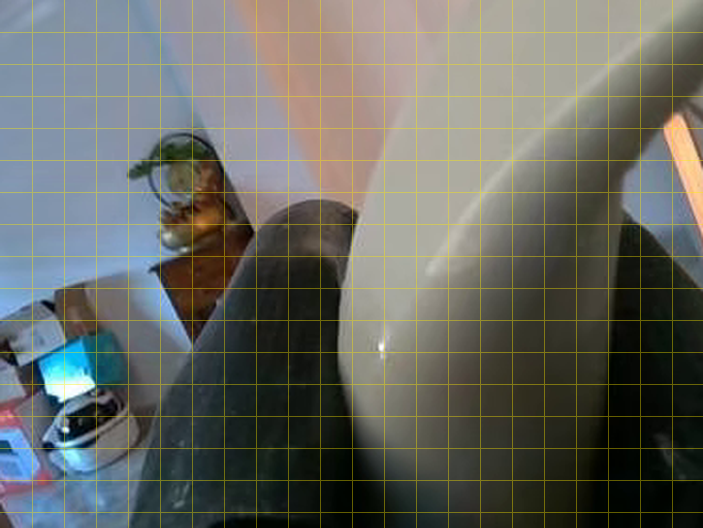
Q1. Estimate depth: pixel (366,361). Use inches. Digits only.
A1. 2.3

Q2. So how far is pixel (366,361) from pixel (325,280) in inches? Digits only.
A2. 0.4

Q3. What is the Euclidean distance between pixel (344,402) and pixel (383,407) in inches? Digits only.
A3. 0.2

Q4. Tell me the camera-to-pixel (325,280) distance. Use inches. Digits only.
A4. 2.7

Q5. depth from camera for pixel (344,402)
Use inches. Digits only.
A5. 2.4

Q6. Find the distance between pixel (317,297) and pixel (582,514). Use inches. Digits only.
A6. 1.1

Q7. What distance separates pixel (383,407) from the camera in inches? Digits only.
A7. 2.3

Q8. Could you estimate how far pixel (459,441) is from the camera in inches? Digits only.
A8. 2.2

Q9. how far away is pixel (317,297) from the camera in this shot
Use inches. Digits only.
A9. 2.6

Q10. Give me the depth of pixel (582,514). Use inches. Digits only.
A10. 2.5

